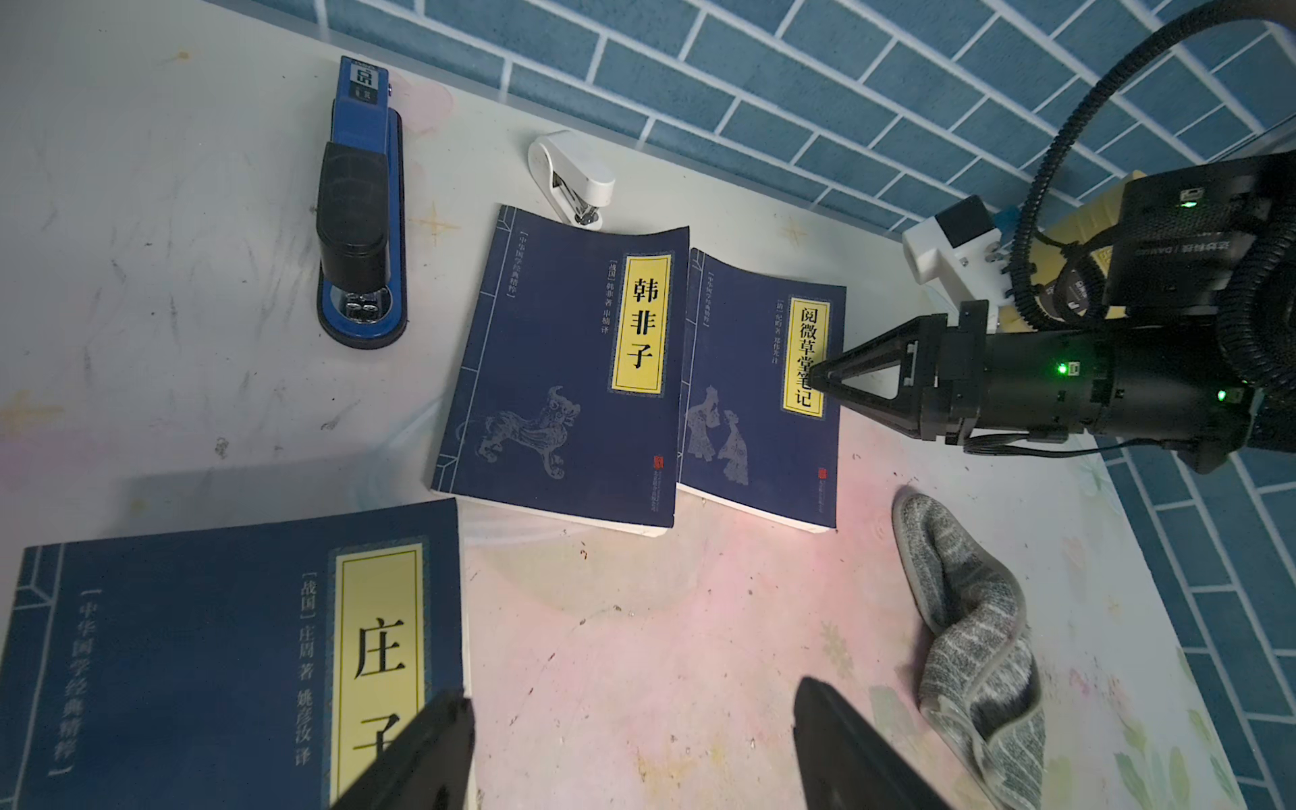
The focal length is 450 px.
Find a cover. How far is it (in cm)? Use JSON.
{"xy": [560, 426], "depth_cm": 25.9}
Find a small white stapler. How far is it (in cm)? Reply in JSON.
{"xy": [574, 178], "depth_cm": 29.5}
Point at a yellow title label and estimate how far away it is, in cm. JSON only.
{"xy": [645, 285], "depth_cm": 29.5}
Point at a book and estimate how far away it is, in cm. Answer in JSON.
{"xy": [218, 667], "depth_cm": 13.9}
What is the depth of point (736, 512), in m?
0.306
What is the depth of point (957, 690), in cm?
31.2
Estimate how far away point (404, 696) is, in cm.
14.8
